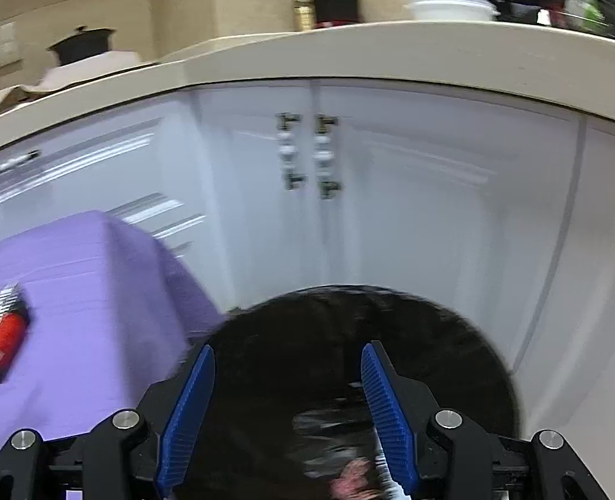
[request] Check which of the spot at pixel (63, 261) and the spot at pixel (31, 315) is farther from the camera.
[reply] The spot at pixel (63, 261).
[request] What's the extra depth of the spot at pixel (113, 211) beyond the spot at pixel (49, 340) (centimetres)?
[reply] 50.9 cm.
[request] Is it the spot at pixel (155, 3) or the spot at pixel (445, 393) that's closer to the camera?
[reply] The spot at pixel (445, 393).
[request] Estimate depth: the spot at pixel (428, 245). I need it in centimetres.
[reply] 41.6 cm.
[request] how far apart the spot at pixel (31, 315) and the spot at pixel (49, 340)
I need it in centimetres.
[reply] 4.7 cm.
